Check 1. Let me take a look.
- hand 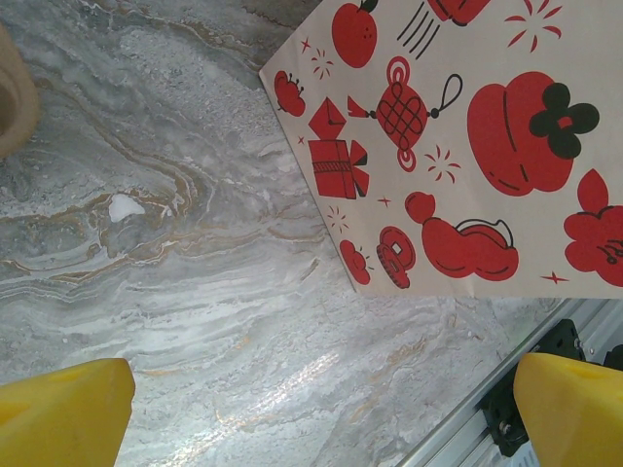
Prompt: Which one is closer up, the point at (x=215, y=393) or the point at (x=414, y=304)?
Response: The point at (x=215, y=393)

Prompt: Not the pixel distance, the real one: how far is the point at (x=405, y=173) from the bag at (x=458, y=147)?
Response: Around 42 mm

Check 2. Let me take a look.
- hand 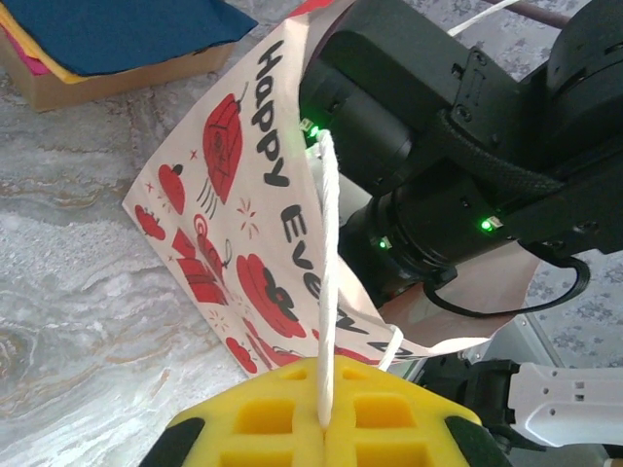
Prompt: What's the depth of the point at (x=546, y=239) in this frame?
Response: Around 142 mm

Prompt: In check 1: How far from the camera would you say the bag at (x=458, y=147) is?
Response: Around 207 mm

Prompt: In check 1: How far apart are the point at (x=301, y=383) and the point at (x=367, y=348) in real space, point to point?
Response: Around 70 mm

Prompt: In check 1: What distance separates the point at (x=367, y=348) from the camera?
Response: Around 341 mm

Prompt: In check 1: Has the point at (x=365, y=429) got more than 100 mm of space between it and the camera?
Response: Yes

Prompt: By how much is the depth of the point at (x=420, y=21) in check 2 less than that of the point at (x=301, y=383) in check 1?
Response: 156 mm

